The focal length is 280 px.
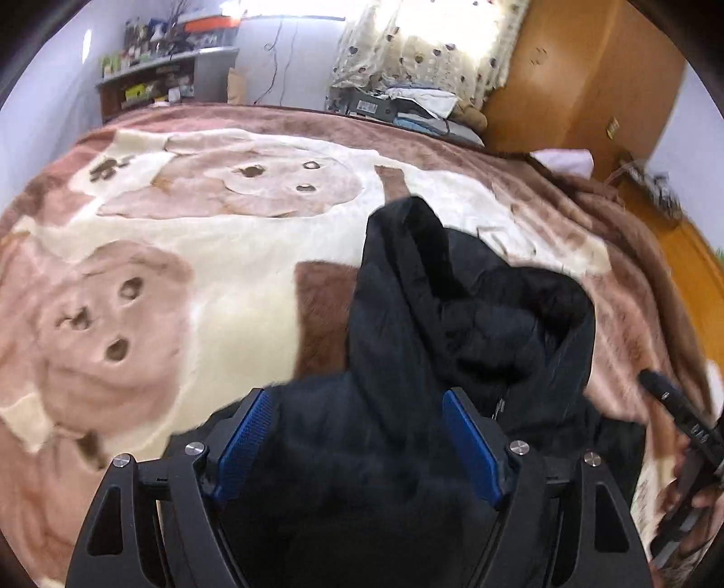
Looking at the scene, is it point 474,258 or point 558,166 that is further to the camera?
point 558,166

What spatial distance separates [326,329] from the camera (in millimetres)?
264

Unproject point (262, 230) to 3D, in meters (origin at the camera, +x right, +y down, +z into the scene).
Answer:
(-0.126, -0.112, 0.338)

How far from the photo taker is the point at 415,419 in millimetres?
200

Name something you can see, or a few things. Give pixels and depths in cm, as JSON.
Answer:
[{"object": "black jacket", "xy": [453, 326], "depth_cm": 25.3}, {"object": "blanket", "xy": [254, 272], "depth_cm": 29.5}]

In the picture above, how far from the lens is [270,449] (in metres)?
0.168

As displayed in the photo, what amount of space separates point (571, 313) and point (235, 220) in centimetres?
44.6

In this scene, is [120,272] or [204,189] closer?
[120,272]

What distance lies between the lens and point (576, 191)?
598 mm

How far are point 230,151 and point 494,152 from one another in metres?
0.873

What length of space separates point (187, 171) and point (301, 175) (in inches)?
8.77

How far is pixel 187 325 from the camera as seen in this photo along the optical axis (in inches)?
9.40

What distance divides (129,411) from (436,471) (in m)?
0.265

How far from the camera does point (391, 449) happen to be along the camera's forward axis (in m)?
0.189

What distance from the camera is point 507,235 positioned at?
1.579 feet

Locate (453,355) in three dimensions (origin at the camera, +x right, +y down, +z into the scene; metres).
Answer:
(0.082, 0.034, 0.231)

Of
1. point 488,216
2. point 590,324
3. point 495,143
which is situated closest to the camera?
point 590,324

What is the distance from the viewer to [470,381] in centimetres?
22.1
